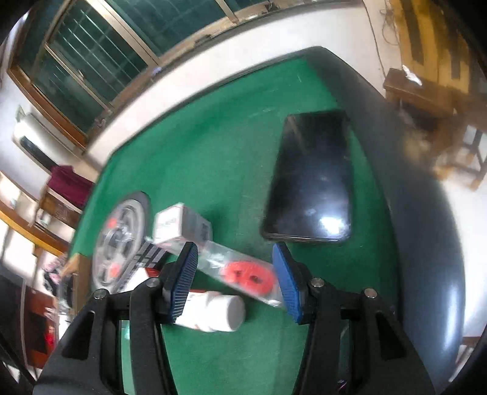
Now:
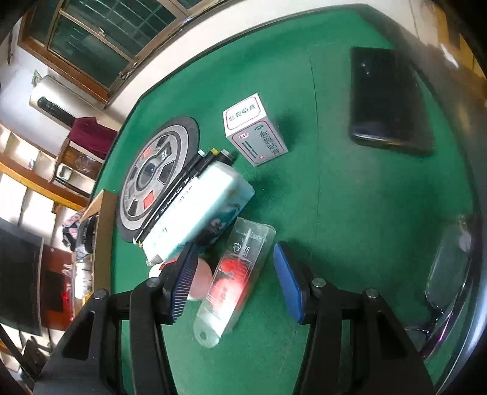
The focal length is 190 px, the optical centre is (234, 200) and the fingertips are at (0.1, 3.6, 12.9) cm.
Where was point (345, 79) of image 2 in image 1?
[272, 161]
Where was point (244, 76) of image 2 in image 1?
[191, 154]
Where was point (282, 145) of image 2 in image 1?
[204, 243]
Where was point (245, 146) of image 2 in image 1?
[171, 250]
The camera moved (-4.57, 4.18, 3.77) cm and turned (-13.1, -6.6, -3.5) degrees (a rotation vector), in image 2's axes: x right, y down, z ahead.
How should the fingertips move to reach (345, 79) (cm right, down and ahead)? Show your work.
Same point in image 1: (272, 161)
Lens distortion: too large to triangulate
Depth by eye ~ 13.5 cm
Right of the camera ~ 11.0 cm
Down from the camera ~ -12.0 cm
From the fingertips = (right, down, depth) - fingertips = (11.0, -12.0, 13.5) - (0.1, 3.6, 12.9) = (10.9, -15.6, 0.6) cm
Would the fingertips close on that exact spot? no
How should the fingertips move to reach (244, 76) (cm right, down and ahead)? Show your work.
Same point in image 1: (191, 154)
Lens distortion: too large to triangulate
Depth by eye ~ 23.6 cm
Right of the camera ~ 1.6 cm
Down from the camera ~ -18.3 cm
From the fingertips = (right, down, depth) - fingertips = (1.6, -18.3, 23.6) - (0.1, 3.6, 12.9) = (1.5, -21.9, 10.7) cm
Would the fingertips close on that exact spot? no
